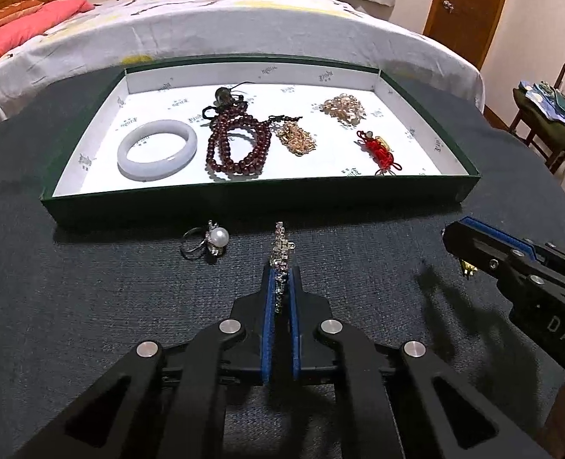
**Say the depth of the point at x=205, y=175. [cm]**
18.5 centimeters

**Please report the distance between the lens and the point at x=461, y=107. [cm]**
40.0 centimeters

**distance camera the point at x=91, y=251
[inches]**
5.4 inches

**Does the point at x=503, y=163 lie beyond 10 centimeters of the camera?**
yes

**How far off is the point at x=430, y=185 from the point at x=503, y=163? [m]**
0.239 meters

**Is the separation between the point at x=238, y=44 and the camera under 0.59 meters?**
yes

